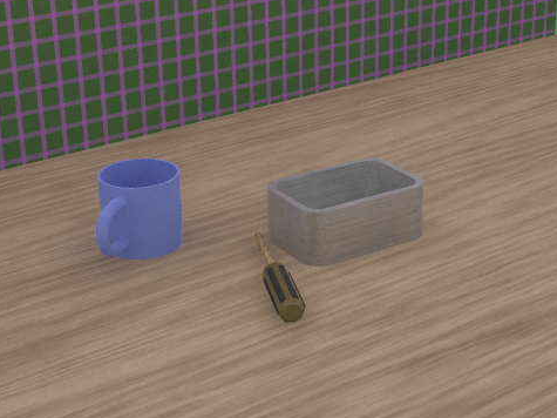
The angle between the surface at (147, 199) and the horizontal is 90 deg.
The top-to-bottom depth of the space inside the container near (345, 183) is 42 millimeters.
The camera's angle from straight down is 66 deg.
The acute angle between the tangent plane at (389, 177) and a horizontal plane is 90 deg.
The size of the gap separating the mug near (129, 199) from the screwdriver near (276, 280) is 64 millimeters.
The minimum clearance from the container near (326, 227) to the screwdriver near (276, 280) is 10 millimeters.
